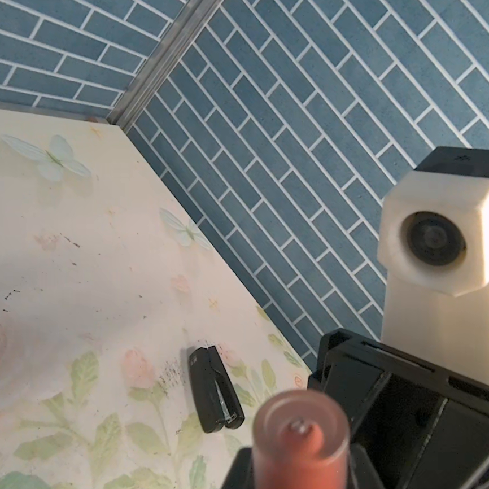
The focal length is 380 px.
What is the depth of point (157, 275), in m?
0.57
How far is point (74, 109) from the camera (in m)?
0.70
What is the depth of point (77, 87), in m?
0.66
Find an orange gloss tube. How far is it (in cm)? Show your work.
Pixel: (301, 423)
Edge pixels: (253, 470), (347, 470)
Span in the image = 347 - 253 = 94 px
Physical span: about 1.8 cm
Distance = focal length * physical span / span in the image = 380 * 1.8 / 94 = 7.3 cm
